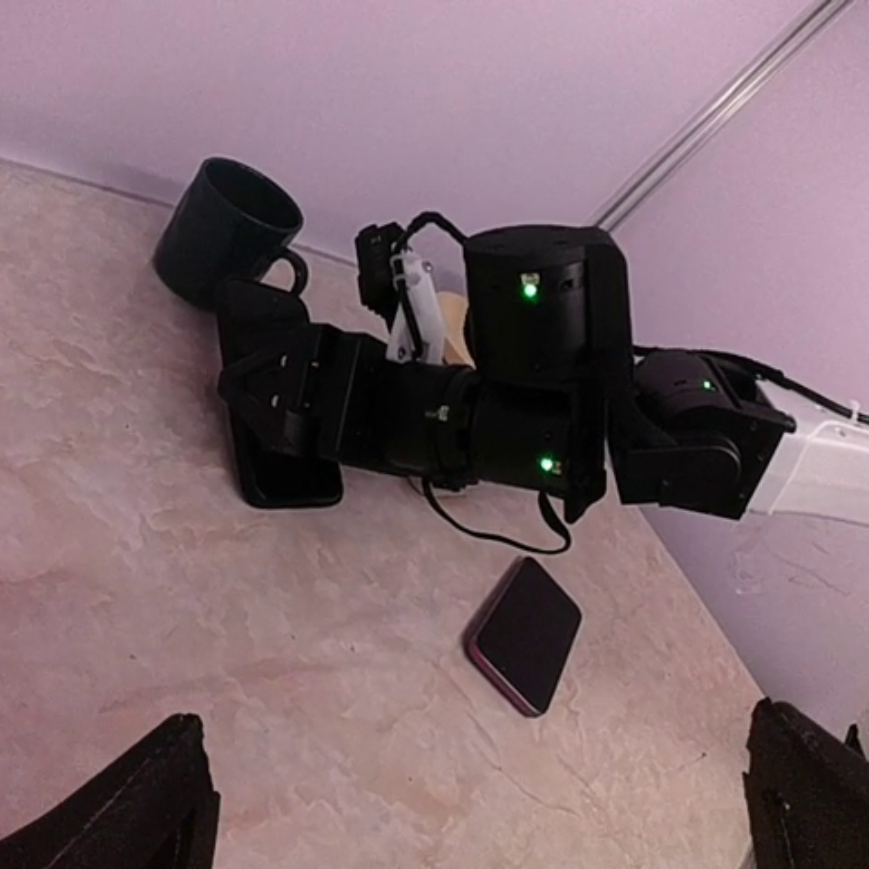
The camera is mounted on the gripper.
Input: How much approach distance remains between the fingertips and the phone near column 518, row 641?
Output: 0.26 m
Input: How should I move, left or right, to get my gripper in line with the phone near column 518, row 641?
Output: right
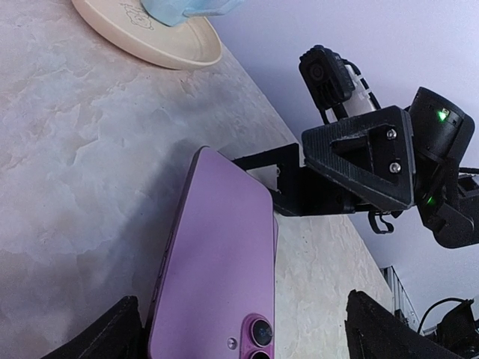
Input: How much approach distance remains between the fingertips and the purple phone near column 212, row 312?
Output: 0.01 m
Input: How should I move, left or right, to get my gripper in line with the purple phone?
Output: left
